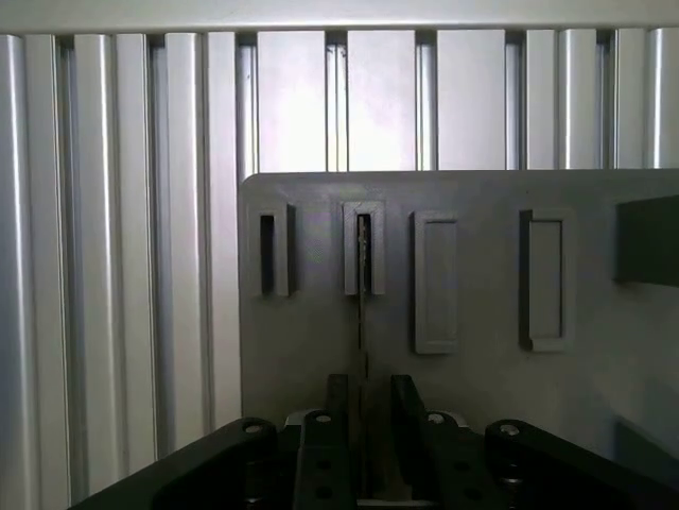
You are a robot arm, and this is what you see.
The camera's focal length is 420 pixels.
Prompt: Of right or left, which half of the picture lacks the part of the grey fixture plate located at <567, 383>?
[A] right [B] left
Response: [B] left

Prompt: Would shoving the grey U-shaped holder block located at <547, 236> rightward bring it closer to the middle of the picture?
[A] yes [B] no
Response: [B] no

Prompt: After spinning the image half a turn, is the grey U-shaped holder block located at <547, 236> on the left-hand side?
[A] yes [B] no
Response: [A] yes

